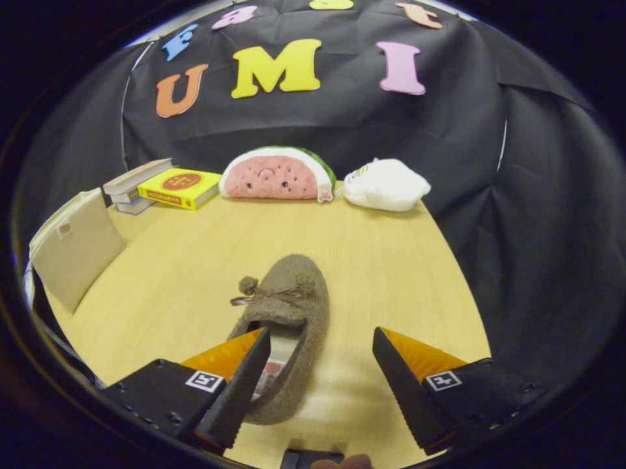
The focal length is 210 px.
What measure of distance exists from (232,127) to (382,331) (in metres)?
0.890

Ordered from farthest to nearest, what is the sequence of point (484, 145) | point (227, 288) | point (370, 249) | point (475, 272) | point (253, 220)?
1. point (475, 272)
2. point (484, 145)
3. point (253, 220)
4. point (370, 249)
5. point (227, 288)

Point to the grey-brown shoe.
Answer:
[287, 326]

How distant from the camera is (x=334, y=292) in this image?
0.286m

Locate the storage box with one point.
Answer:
(78, 244)

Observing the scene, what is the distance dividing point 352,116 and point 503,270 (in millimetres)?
850

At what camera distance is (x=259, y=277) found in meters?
0.316

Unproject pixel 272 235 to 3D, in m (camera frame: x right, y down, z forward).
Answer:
(-0.080, 0.002, 0.409)

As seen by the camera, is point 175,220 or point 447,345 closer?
point 447,345

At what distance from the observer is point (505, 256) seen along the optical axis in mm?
514

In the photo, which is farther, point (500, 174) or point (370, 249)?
point (500, 174)

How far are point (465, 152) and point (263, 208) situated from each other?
2.504ft

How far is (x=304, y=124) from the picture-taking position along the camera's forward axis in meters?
0.667

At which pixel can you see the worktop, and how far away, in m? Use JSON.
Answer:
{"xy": [388, 273], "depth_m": 0.312}

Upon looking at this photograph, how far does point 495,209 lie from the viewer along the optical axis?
1.885 feet

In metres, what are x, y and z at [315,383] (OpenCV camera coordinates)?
(-0.002, 0.185, 0.171)

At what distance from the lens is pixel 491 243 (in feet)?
1.949

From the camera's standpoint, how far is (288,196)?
1.698ft

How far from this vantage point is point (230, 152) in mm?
759

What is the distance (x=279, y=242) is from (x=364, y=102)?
63.1cm
